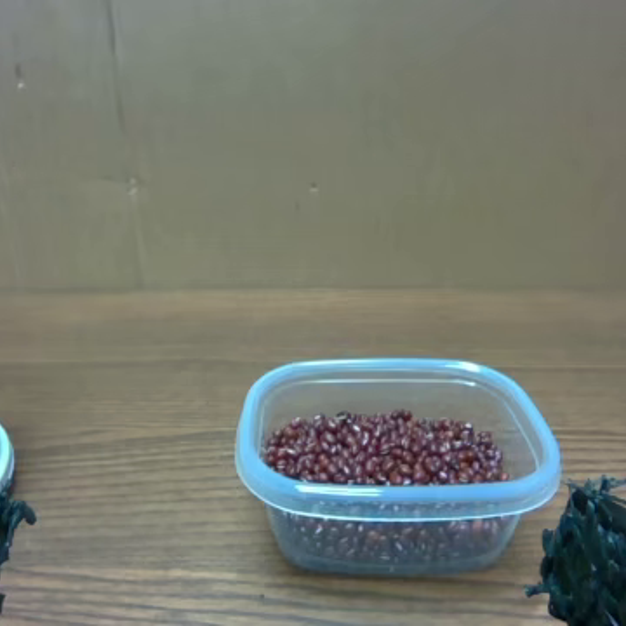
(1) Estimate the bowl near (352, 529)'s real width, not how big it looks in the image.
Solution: 152 mm.
